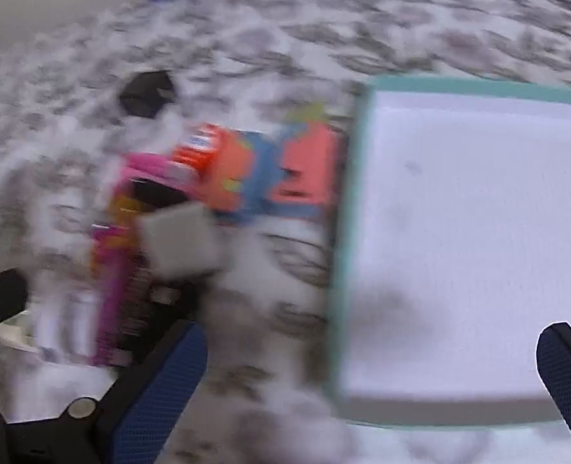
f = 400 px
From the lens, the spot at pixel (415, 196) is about 24.5 centimetres away.
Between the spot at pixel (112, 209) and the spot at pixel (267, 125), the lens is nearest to the spot at pixel (112, 209).
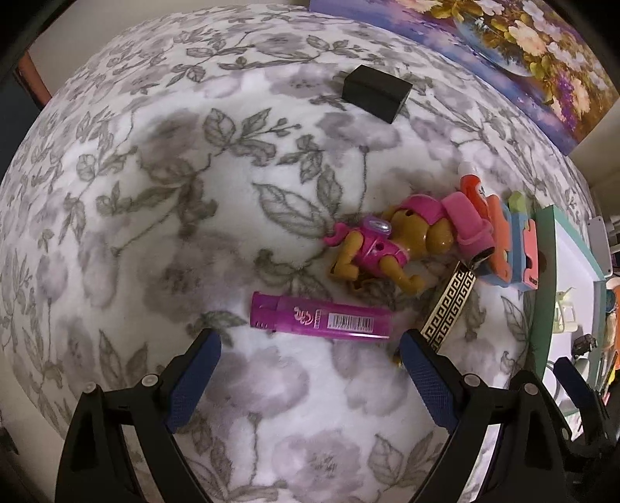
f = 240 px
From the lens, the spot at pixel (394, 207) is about 13.6 centimetres away.
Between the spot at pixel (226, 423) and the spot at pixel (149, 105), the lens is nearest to the spot at pixel (226, 423).
